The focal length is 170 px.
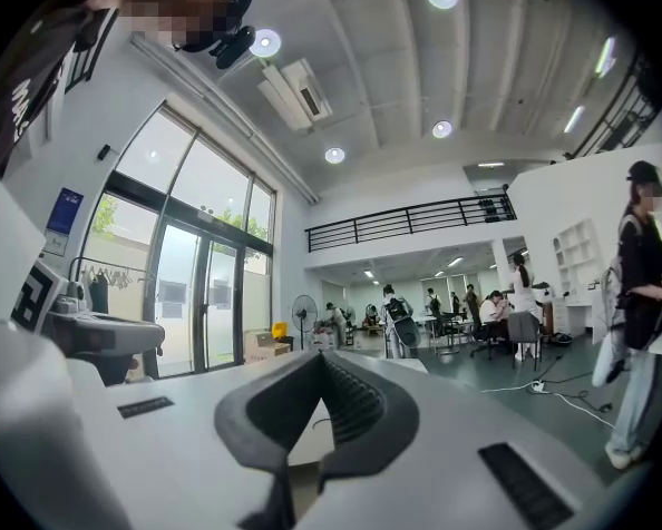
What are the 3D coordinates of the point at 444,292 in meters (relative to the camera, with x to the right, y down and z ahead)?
(5.177, 1.232, 6.725)

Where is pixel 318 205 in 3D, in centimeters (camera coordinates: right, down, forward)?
(-44.7, -211.9, 567.7)

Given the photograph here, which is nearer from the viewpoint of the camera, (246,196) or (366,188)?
(246,196)

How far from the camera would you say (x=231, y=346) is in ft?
8.420

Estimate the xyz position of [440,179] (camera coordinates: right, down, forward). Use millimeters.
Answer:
(3283, -2543, 4144)

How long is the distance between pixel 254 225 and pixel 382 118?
4.795 meters

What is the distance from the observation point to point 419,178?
4.405m

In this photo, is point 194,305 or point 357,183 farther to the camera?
point 357,183

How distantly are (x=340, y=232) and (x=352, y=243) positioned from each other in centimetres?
59.0

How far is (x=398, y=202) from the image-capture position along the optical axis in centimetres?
453.6

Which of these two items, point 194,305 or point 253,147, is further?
point 253,147

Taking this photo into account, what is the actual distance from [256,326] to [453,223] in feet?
18.097

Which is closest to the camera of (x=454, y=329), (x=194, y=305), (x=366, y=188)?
(x=194, y=305)

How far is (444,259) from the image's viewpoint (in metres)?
4.976

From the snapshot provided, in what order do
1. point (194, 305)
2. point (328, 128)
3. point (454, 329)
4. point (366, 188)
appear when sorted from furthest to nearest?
point (366, 188)
point (328, 128)
point (454, 329)
point (194, 305)

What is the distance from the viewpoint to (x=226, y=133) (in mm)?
2526

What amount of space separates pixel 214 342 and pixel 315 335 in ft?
8.722

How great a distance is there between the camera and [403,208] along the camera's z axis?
4.377 metres

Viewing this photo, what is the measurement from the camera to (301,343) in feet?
10.797

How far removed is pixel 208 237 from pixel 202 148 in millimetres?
1899

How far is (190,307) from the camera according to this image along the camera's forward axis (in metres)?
2.039

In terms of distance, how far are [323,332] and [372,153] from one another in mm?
6065

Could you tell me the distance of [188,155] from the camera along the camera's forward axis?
2.107 meters
